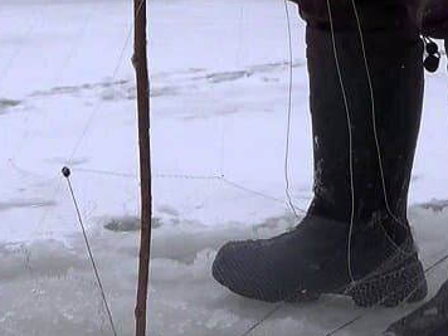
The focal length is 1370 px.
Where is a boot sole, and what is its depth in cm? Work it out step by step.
Location: (358, 293)
Edge pixels: (217, 281), (425, 288)
Size in pixels = sqrt((425 - 217)^2 + (288 - 281)^2) = 208 px
True size: about 30.0 cm
Distance = focal length * true size / size in pixels = 1370 * 30.0 / 208 = 197.6 cm
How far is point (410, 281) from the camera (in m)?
1.979
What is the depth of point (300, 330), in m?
1.944
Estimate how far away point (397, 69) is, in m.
1.988
